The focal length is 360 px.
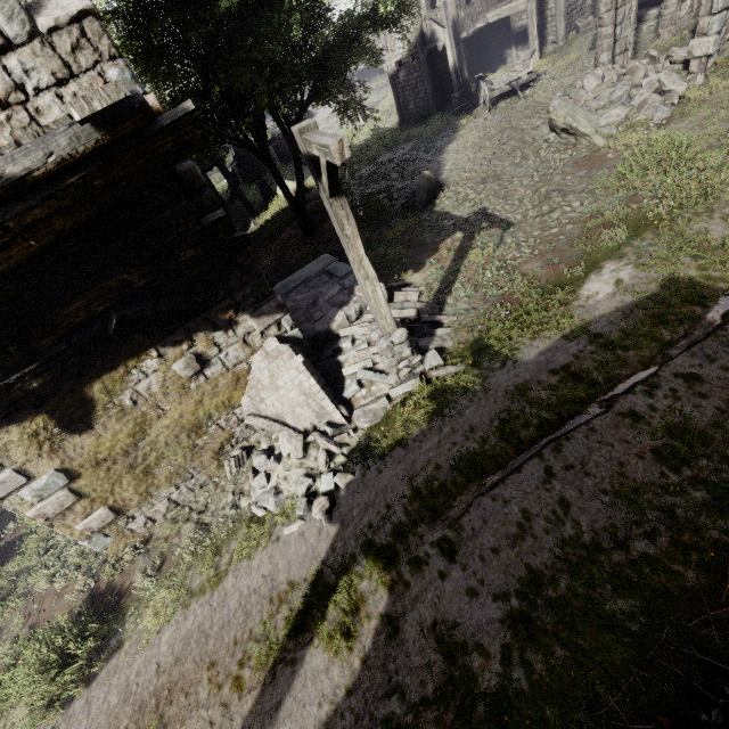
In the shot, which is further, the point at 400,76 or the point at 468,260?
the point at 400,76

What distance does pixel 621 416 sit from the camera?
5211 mm

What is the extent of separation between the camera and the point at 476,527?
5086mm

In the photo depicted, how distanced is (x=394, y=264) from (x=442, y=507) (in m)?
7.38

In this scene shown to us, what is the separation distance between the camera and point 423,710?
407 centimetres

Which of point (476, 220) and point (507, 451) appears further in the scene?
point (476, 220)

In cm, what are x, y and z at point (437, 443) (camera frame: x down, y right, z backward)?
(134, 125, -618)

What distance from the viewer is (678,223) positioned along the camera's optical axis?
695cm

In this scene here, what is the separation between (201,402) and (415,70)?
23.1 meters

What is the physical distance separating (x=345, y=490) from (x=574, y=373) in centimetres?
430

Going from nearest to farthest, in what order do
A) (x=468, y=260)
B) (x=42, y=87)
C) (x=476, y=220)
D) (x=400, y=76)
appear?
(x=42, y=87)
(x=468, y=260)
(x=476, y=220)
(x=400, y=76)

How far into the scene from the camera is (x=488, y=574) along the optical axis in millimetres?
4645

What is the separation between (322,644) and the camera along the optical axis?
495 cm

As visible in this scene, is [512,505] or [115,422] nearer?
[512,505]

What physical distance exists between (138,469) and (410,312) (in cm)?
651

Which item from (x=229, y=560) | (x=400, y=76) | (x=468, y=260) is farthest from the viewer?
(x=400, y=76)

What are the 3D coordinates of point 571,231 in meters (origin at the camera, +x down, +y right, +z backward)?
(-3.04, 4.74, -8.35)

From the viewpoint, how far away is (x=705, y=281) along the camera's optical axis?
19.6 feet

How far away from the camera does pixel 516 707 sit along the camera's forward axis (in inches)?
150

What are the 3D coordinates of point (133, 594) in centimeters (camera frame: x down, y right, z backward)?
(446, -448, -708)

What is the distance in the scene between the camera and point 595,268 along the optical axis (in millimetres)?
7246

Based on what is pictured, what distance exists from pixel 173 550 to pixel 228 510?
1372 mm

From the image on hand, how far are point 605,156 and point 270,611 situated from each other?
41.8 feet
